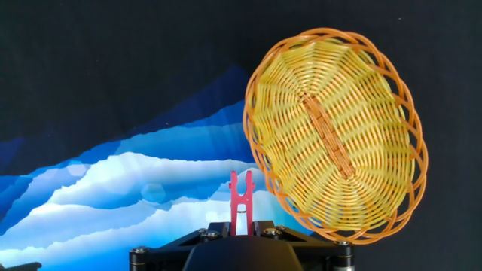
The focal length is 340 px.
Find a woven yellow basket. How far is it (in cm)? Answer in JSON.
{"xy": [332, 123], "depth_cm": 33.8}
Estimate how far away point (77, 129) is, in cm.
34.4
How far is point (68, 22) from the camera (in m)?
0.31
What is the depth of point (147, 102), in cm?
33.5
